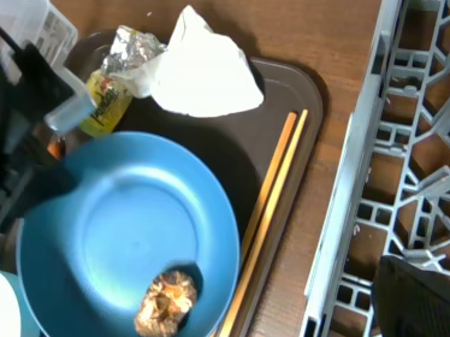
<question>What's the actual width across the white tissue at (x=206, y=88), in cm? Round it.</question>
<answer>~10 cm</answer>
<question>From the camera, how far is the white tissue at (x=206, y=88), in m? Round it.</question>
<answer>~0.38 m</answer>
